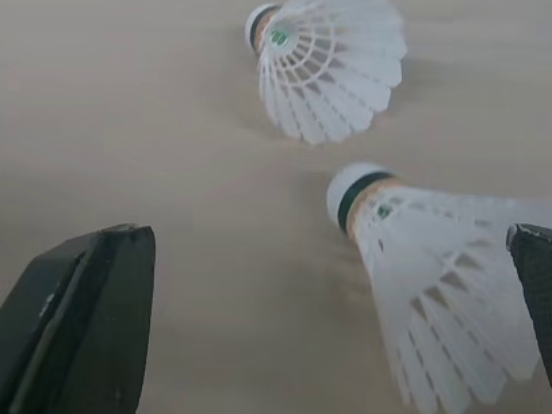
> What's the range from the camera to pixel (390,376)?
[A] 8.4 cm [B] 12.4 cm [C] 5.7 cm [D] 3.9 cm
B
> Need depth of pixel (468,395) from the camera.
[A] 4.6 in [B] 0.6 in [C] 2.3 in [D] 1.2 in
A
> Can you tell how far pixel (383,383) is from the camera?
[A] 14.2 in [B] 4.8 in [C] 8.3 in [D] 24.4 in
B
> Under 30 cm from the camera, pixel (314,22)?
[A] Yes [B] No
A
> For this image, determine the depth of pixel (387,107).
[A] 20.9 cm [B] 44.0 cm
A
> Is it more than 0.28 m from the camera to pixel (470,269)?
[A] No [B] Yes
A
